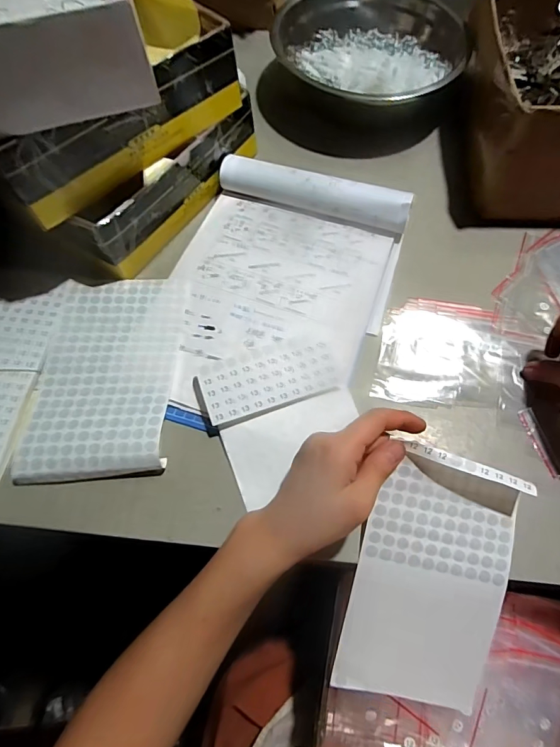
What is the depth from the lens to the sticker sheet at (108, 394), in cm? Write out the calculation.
Edges: (97, 286), (97, 479)
True size parallel to the image plane ~ 18.2 cm
Apparent size = 479 - 286 = 193 px
Focal length ~ 420 px
Depth = focal length * true size / apparent size = 420 * 18.2 / 193 = 39.6 cm
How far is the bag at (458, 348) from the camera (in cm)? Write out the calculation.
Edges: (378, 352), (528, 352)
True size parallel to the image plane ~ 15.4 cm
Apparent size = 528 - 378 = 150 px
Depth = focal length * true size / apparent size = 420 * 15.4 / 150 = 43.1 cm
